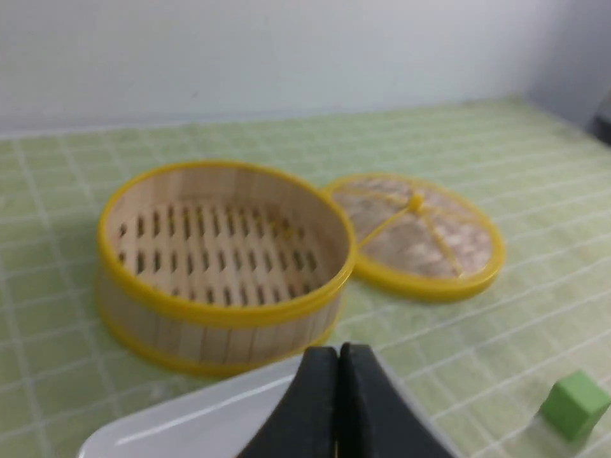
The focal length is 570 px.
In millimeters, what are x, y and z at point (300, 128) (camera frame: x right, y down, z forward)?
(-7, -158, 904)

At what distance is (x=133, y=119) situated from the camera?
0.781m

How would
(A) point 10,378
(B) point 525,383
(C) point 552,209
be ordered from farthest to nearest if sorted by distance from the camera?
(C) point 552,209
(B) point 525,383
(A) point 10,378

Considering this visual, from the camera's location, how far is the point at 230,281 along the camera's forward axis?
0.494m

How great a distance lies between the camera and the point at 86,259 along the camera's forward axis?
54.2 cm

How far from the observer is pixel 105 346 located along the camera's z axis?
1.507ft

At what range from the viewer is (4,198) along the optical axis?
603mm

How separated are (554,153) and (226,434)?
0.819 metres

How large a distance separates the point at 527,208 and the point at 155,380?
1.889 ft

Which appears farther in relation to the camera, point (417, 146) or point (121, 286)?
point (417, 146)

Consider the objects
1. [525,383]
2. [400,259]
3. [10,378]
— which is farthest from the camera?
[400,259]

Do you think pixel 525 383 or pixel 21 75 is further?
pixel 21 75

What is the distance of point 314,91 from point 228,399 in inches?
24.19

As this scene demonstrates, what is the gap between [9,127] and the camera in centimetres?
69.7

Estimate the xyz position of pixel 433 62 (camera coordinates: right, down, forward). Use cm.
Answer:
(22.4, -29.3, 101.2)

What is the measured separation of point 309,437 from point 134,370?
39.6 cm

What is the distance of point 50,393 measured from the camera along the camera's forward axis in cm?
41.6

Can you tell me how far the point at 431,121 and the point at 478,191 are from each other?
0.817 ft

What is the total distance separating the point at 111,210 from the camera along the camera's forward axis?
0.501 meters

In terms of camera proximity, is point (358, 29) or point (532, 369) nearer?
point (532, 369)

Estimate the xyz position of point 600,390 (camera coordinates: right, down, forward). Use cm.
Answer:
(24.1, 13.3, 46.6)

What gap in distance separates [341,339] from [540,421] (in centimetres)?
17.8

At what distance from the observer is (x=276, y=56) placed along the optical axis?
33.08 inches
